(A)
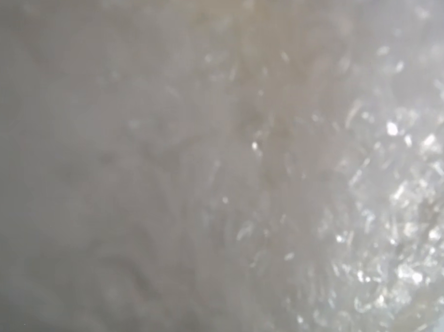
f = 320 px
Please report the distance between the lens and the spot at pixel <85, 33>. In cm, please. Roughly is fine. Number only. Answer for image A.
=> 8
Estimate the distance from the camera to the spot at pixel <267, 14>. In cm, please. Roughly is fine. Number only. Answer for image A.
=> 8
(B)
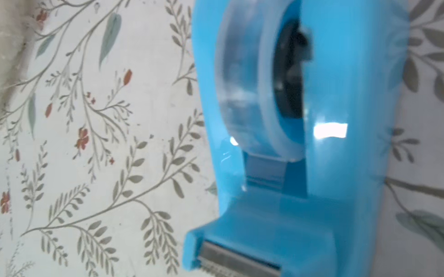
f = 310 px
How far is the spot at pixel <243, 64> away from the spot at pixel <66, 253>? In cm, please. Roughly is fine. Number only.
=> 18
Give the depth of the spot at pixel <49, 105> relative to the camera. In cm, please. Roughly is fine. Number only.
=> 23
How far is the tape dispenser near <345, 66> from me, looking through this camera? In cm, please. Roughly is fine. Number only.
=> 7
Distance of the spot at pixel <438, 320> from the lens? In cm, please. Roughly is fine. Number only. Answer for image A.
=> 11
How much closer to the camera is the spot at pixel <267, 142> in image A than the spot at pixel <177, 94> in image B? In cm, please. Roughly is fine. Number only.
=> 8
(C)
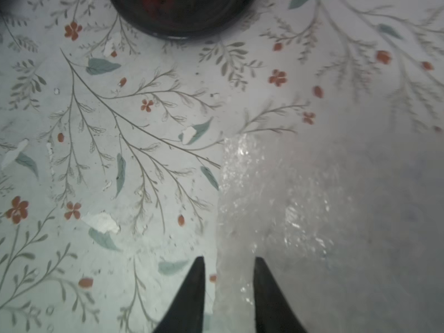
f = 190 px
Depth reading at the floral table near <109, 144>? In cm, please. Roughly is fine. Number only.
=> 17
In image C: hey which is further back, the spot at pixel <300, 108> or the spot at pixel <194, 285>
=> spot at pixel <300, 108>
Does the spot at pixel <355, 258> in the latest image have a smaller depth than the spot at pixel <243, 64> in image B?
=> no
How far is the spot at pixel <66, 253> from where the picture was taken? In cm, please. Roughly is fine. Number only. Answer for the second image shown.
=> 20
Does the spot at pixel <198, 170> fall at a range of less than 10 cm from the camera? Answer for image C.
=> no
